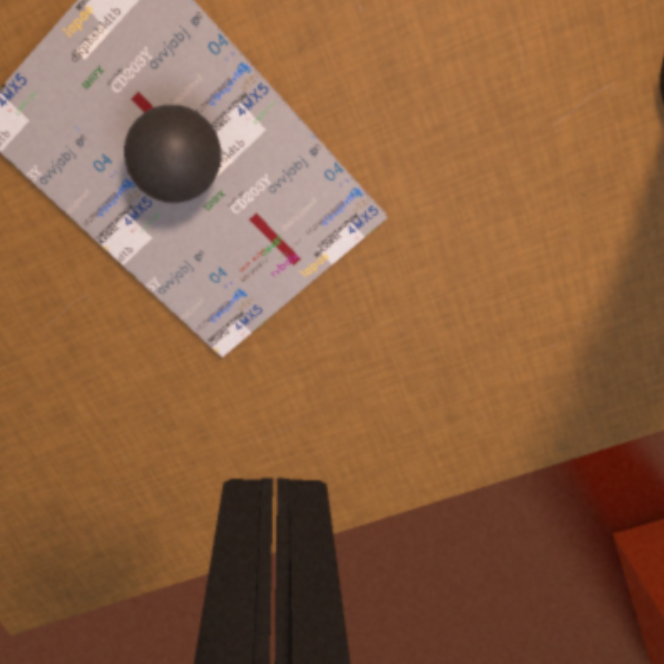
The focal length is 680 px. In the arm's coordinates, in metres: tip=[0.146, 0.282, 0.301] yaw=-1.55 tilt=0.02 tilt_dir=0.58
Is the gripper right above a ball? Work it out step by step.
Ball: at (173, 153)
Going straight down, the gripper lands at: (285, 149)
Gap right in the picture ~ -0.062 m
Gap up in the picture ~ 0.007 m
Picture right, in the arm's axes = (cos(yaw), sin(yaw)) = (cos(-1.55), sin(-1.55)) = (0.021, -1.000)
Picture up, in the arm's axes = (-sin(yaw), cos(yaw)) = (1.000, 0.021)
Move = gap right * picture right + gap up * picture up = -0.062 * (0.021, -1.000) + 0.007 * (1.000, 0.021) = (0.006, 0.062) m
Target = tip + move = (0.146, 0.282) + (0.006, 0.062) = (0.152, 0.344) m
Distance to move = sqrt(0.006**2 + 0.062**2) = 0.062 m
Lined up (within 0.02 m)? 0.062 >= 0.02, so no
